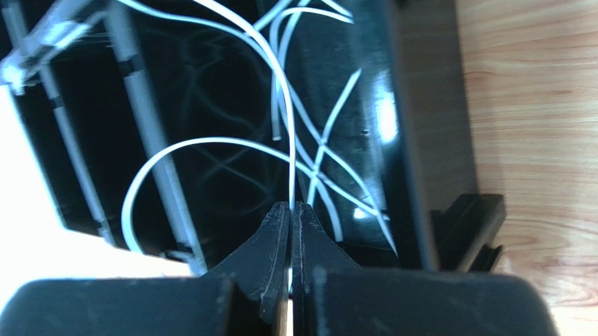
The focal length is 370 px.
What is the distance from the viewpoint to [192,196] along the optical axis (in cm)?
16.4

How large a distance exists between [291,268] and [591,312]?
134mm

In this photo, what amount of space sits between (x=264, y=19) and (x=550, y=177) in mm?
150

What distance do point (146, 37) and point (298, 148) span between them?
0.316ft

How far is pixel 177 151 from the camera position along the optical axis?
159mm

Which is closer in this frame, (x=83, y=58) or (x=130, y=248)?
(x=83, y=58)

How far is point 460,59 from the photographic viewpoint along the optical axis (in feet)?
0.456

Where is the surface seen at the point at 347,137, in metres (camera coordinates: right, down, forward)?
(0.025, -0.015, 0.187)

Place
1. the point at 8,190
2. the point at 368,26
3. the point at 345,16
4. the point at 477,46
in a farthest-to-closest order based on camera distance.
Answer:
the point at 8,190 → the point at 345,16 → the point at 477,46 → the point at 368,26

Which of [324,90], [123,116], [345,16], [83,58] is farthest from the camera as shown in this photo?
[123,116]

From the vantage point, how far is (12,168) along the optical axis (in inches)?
24.50

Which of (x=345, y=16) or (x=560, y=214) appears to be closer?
(x=560, y=214)

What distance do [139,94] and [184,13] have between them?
0.042 meters

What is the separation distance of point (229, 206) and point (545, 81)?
139mm

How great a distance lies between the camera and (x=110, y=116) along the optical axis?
0.827 ft

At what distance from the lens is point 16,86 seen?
0.277 m

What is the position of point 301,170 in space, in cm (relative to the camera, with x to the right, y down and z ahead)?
(0.1, 0.1, 21.1)

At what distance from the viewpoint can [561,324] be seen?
0.502 feet

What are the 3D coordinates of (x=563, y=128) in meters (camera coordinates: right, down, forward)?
(0.093, -0.014, 0.130)

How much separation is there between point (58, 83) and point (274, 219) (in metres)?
0.196

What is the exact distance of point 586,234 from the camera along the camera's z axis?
0.447 ft

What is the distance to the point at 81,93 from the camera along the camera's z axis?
0.239m

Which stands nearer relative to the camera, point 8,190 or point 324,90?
point 324,90
